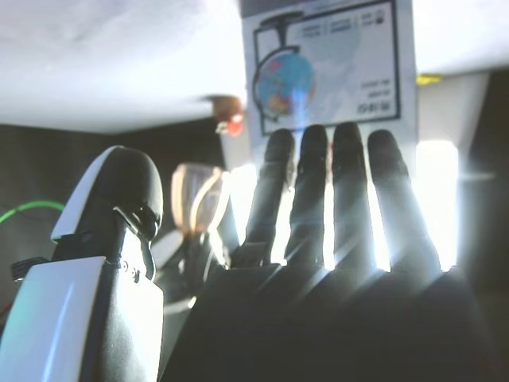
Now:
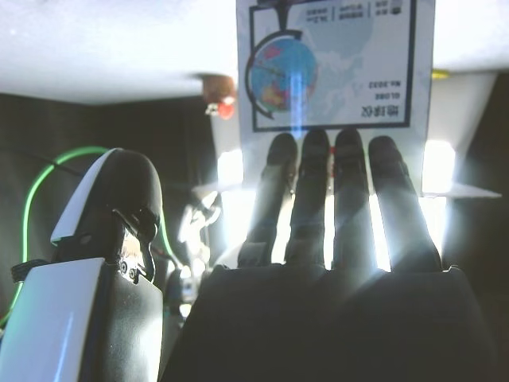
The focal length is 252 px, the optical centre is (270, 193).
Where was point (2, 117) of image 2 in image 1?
[31, 148]
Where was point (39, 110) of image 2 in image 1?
[63, 140]
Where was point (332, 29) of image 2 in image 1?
[325, 41]
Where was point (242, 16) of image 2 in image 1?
[247, 38]
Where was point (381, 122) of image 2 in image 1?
[375, 117]
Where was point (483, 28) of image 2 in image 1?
[465, 30]
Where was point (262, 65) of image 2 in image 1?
[267, 78]
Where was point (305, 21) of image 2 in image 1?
[301, 37]
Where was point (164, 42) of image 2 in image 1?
[178, 68]
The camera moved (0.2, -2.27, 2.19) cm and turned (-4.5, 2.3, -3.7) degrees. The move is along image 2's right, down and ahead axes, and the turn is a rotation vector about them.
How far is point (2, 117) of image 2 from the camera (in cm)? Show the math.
Match in image 1: (31, 148)
Lens distortion: too large to triangulate
Depth ≈ 53.8 cm
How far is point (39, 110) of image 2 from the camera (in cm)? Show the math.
Match in image 1: (63, 140)
Lens distortion: too large to triangulate
Depth ≈ 60.7 cm
